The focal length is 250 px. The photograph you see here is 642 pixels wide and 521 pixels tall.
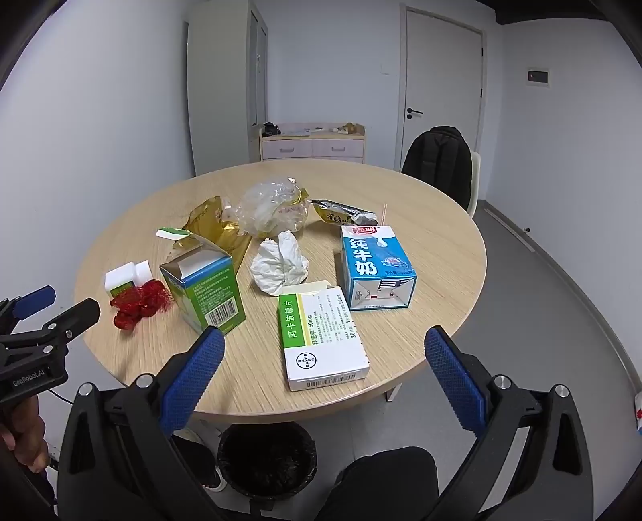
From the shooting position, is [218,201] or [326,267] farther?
[218,201]

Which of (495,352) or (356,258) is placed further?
(495,352)

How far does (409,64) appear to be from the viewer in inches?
66.17

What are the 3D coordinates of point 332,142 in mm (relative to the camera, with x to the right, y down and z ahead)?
(39, -883, 1683)

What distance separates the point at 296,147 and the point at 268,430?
1.74 m

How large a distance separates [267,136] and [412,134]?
1.40 metres

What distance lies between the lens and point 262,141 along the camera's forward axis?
1.64 metres

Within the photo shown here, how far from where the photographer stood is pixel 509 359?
900mm

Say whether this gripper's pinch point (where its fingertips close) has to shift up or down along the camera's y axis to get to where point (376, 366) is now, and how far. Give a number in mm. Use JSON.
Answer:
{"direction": "down", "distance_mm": 49}

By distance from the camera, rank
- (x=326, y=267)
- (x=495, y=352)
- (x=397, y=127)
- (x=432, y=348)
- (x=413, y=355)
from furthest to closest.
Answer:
(x=397, y=127), (x=495, y=352), (x=326, y=267), (x=413, y=355), (x=432, y=348)

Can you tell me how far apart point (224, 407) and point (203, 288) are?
0.309ft

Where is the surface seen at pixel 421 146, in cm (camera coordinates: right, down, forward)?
(42.7, -51.8, 97.7)

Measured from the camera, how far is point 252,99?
1.27 meters

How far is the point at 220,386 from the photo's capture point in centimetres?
16.6

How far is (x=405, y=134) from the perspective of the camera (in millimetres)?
2095

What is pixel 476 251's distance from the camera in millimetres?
330

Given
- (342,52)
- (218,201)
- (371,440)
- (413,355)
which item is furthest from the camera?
(342,52)

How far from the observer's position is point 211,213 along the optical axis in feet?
1.03

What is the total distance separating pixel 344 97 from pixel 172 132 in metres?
1.50

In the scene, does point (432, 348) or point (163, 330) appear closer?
point (432, 348)

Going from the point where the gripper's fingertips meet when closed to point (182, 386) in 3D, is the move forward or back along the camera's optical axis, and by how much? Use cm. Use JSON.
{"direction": "back", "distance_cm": 6.1}

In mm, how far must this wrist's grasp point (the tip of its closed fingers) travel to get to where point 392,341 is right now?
102

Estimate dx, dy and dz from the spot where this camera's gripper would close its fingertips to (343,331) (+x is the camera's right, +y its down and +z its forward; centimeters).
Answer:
(1.2, 2.0, 6.3)

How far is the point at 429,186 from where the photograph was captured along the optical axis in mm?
582

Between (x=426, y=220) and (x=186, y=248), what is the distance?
0.38 m

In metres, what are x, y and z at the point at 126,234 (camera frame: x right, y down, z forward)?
(-0.421, -0.056, 0.387)

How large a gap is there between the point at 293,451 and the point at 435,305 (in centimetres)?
75.0
